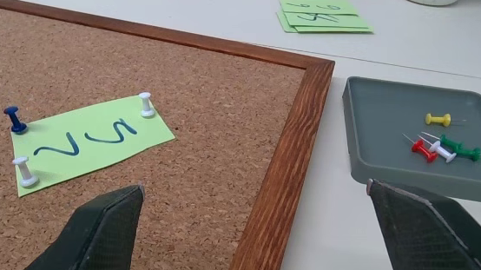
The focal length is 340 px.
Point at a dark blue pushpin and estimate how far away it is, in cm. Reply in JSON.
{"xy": [15, 119], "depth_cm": 17.6}
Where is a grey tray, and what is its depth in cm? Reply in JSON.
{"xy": [385, 124], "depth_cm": 20.7}
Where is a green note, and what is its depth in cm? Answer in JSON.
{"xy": [88, 141], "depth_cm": 17.9}
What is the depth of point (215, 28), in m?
0.310
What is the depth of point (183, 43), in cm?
26.5
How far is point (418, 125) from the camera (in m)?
0.209
